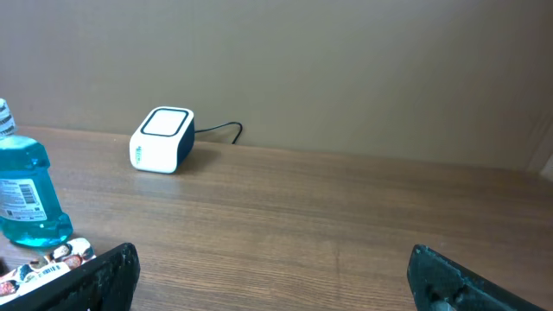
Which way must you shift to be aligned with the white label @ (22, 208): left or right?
Left, that's it.
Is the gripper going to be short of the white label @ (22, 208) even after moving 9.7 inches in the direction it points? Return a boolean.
False
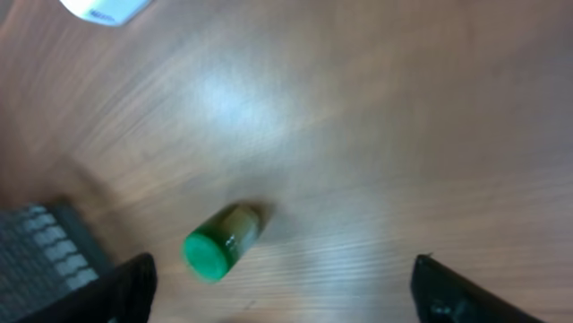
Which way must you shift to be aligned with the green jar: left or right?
Left, that's it.
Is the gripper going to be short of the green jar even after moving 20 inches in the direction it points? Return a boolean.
False
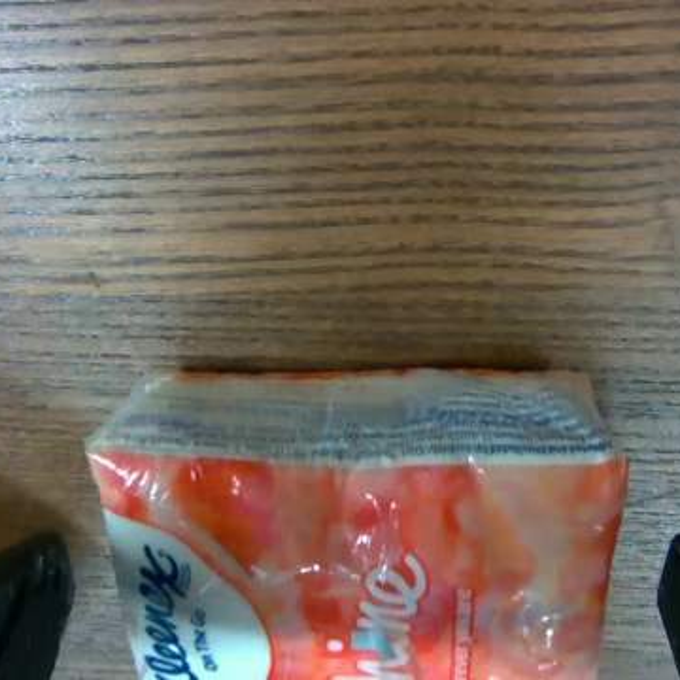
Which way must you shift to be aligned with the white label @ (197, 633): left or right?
Left, that's it.
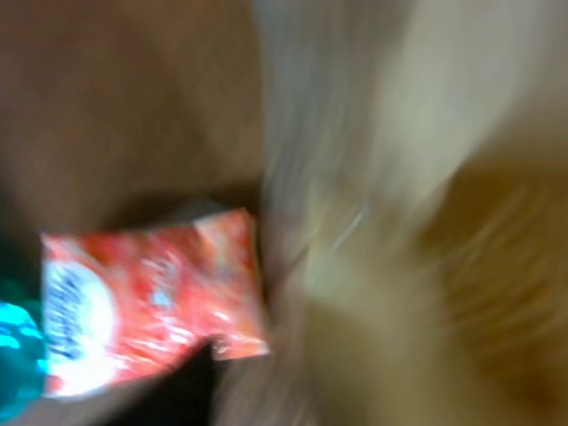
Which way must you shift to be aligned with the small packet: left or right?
Left, that's it.
